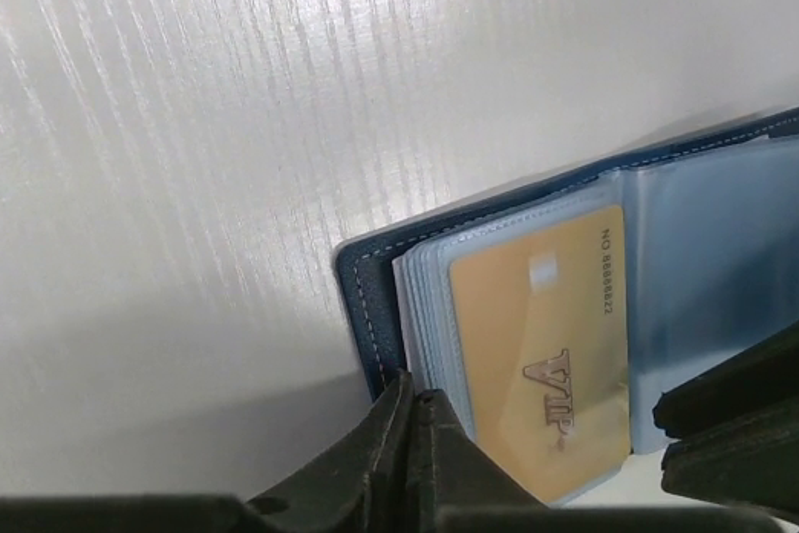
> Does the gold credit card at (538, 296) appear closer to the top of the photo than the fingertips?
Yes.
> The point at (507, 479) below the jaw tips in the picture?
Yes.
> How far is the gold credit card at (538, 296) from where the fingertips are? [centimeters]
Approx. 4.1 cm.
